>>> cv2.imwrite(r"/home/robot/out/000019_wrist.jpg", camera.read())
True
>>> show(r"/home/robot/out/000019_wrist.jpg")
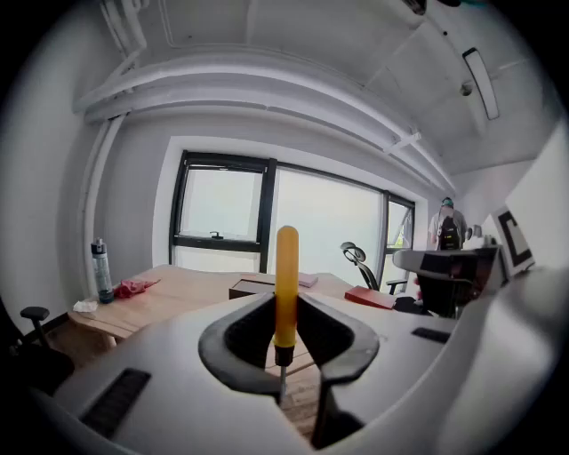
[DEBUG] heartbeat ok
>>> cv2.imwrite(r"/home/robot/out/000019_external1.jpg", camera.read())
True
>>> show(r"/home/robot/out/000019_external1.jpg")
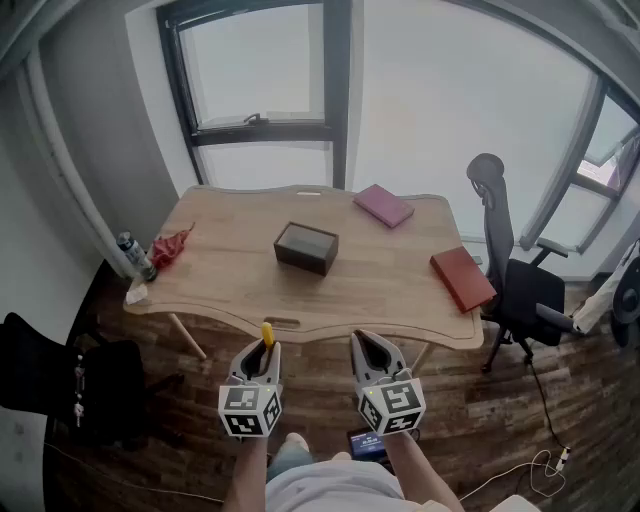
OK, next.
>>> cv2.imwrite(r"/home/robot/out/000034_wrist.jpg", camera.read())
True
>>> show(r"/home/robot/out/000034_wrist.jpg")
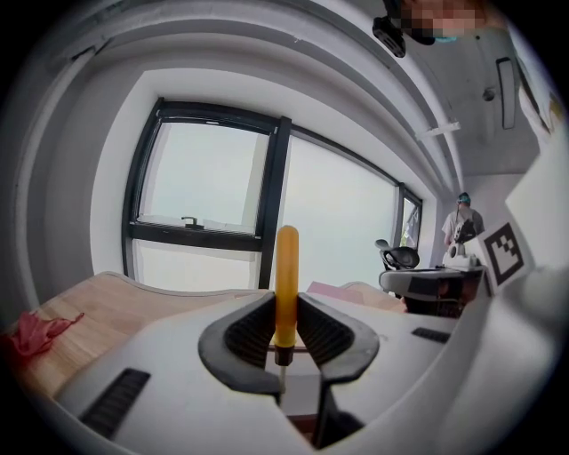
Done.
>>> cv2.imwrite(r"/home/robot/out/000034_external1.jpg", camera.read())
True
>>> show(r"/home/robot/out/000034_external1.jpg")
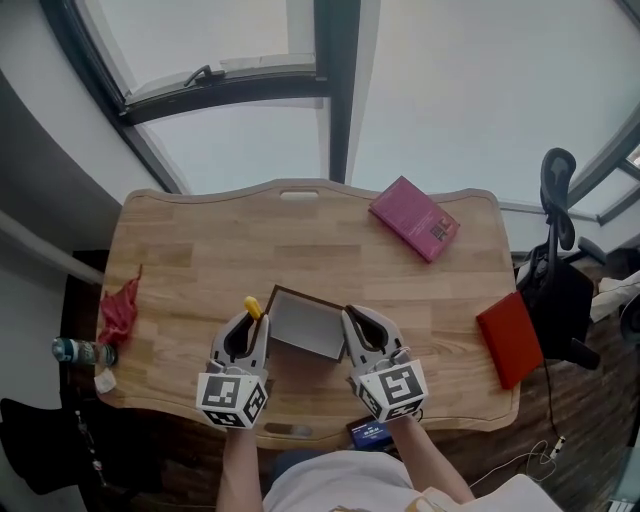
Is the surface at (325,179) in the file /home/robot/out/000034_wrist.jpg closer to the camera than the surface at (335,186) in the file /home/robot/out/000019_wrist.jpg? yep
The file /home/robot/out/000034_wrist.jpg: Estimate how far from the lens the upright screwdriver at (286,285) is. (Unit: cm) 9.8
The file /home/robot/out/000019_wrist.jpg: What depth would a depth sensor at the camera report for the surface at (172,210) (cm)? 104.8
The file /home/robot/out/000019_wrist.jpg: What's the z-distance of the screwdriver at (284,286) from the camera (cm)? 9.5
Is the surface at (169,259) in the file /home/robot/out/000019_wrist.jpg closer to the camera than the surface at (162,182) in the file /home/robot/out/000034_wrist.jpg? nope
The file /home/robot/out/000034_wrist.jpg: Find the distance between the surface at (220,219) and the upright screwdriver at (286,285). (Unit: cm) 82.6
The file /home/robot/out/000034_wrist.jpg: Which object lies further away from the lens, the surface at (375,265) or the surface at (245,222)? surface at (375,265)
